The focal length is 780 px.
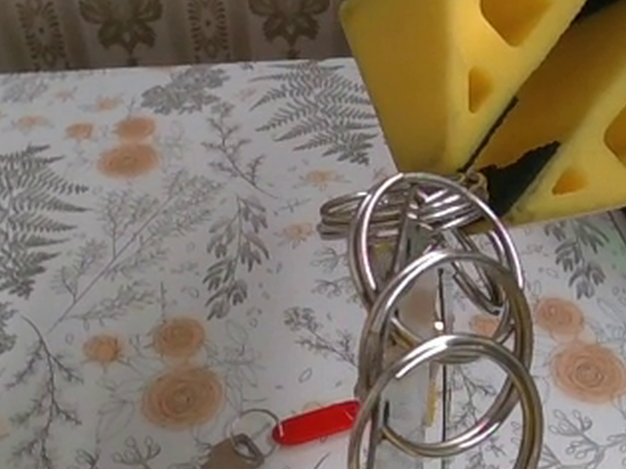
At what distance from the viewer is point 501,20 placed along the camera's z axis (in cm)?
13.0

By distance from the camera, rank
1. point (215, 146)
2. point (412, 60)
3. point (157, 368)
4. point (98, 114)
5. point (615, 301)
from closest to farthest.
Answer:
point (412, 60) → point (157, 368) → point (615, 301) → point (215, 146) → point (98, 114)

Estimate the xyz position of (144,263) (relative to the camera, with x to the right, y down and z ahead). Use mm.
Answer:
(-98, 17, 455)

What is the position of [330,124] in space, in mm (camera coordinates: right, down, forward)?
(13, -78, 568)

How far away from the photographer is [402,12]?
13.1 centimetres

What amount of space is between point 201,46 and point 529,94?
0.58 m

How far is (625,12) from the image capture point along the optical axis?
0.14 m

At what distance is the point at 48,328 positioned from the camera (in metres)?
0.42

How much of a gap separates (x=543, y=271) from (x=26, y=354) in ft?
0.93

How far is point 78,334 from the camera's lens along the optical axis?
1.348 feet

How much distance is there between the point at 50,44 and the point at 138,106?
0.489ft

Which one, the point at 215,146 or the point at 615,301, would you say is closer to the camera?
the point at 615,301

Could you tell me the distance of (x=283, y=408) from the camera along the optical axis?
367 millimetres

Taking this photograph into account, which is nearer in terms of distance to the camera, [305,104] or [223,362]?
[223,362]

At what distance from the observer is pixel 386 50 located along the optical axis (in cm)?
13.5

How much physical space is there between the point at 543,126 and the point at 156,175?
413 mm

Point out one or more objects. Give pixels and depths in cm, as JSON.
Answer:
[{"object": "red-headed key", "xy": [313, 424], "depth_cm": 35.3}]

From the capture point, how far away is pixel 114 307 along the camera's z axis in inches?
16.79
